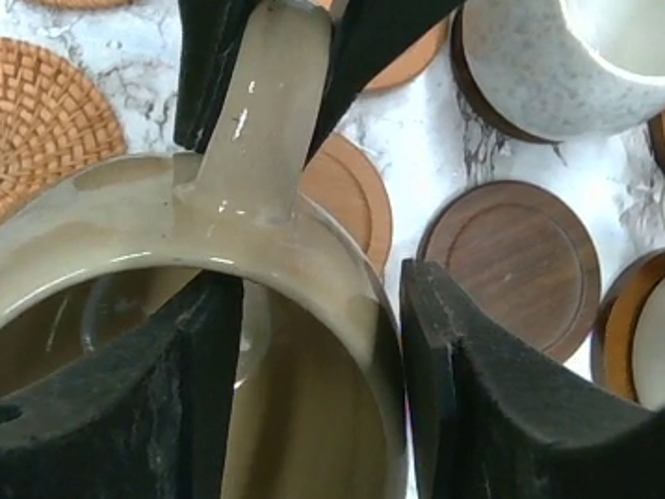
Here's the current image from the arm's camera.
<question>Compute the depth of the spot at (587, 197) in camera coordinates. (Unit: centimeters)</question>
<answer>Roughly 35.0 cm.</answer>
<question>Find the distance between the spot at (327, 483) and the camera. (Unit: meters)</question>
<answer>The depth is 0.163 m.</answer>
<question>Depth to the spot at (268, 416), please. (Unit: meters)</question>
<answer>Roughly 0.182 m from the viewpoint.</answer>
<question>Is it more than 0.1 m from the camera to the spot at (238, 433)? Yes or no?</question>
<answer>Yes</answer>
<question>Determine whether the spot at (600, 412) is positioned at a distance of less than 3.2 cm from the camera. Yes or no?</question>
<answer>No</answer>
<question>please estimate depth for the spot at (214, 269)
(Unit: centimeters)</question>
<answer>13.3 cm from the camera.</answer>
